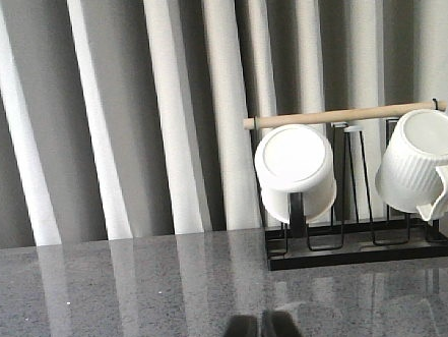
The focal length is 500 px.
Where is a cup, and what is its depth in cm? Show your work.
Location: (418, 180)
Edge pixels: (405, 211), (445, 114)
Apparent span = √((445 − 405)² + (211 − 114)²) = 105 px
Real span ≈ 11.7 cm
Depth = focal length × real span / apparent span = 500 × 11.7 / 105 = 55.7 cm
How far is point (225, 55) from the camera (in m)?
0.70
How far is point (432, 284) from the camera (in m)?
0.52
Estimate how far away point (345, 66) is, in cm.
74.8
